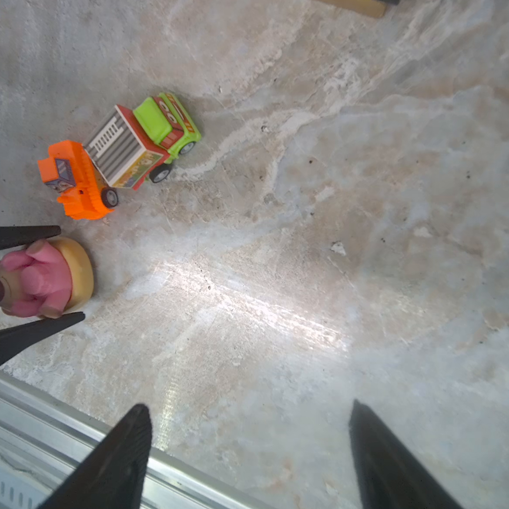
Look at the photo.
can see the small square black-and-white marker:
NO
